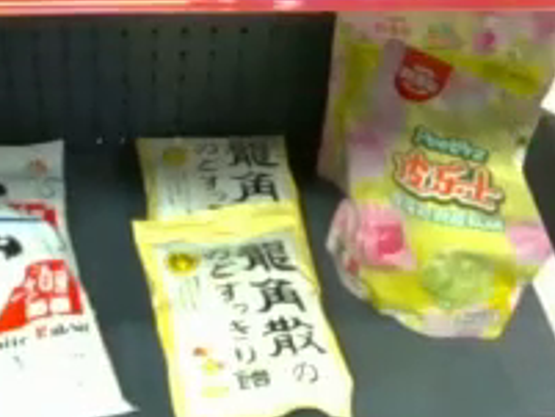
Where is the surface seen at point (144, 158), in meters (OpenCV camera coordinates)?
(-0.115, -0.042, 0.772)

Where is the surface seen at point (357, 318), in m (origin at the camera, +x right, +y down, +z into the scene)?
(0.057, 0.084, 0.719)

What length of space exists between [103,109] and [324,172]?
197mm

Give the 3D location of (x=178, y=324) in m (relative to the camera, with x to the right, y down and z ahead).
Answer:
(-0.074, 0.084, 0.659)

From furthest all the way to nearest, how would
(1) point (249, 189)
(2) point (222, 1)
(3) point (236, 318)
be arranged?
1. (1) point (249, 189)
2. (3) point (236, 318)
3. (2) point (222, 1)

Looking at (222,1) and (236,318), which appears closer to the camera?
(222,1)

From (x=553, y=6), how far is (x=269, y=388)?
355mm

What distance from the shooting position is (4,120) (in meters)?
0.755

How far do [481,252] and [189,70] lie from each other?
270 mm

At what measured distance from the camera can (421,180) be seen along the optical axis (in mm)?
650

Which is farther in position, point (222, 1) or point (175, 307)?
point (175, 307)

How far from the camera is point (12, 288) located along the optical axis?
0.616 m

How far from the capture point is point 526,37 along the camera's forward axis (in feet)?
2.319

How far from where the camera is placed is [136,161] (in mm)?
780

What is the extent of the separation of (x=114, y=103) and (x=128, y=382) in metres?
0.247

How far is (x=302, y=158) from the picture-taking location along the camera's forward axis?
2.661 feet

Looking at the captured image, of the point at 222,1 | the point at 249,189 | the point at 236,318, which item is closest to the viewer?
the point at 222,1

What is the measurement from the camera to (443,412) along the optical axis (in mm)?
672

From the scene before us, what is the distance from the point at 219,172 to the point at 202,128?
53 mm

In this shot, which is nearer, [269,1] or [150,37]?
[269,1]

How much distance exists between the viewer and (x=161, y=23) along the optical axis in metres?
0.716

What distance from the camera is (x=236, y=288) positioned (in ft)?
2.242
